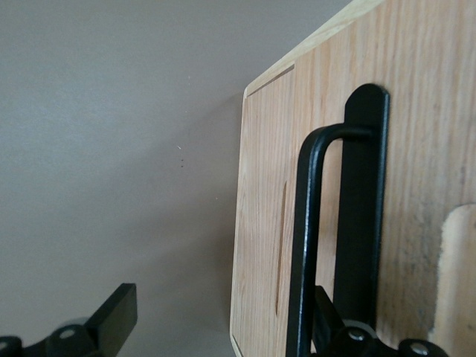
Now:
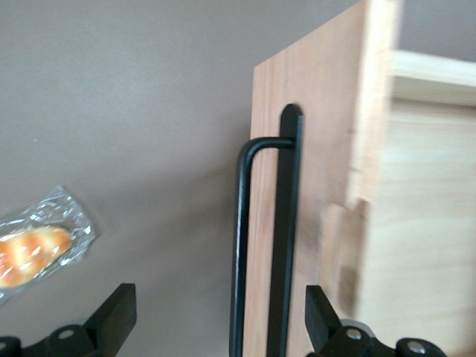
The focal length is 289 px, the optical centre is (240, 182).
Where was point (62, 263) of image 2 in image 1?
out of view
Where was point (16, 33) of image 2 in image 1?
out of view
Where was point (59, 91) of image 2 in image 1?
out of view
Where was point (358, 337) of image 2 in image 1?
on the gripper
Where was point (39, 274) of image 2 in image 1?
out of view
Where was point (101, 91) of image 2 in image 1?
out of view
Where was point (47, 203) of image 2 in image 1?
out of view
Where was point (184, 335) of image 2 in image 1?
out of view
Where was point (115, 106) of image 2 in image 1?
out of view
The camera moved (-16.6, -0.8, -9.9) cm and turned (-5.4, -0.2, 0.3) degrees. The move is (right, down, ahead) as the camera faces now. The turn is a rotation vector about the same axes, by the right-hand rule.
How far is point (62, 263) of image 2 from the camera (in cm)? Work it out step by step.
Same point in image 1: out of view, so can't triangulate
Depth by eye ≈ 37.0 cm
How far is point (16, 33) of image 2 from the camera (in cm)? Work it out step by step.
Same point in image 1: out of view, so can't triangulate
Depth by eye ≈ 32.2 cm
